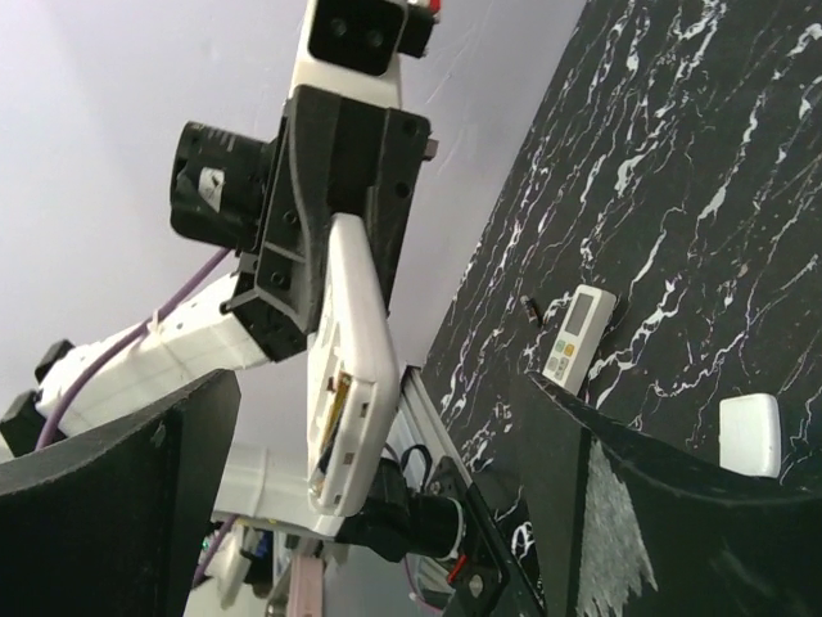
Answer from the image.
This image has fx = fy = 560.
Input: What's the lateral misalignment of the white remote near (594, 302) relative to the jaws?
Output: Right: 180 mm.
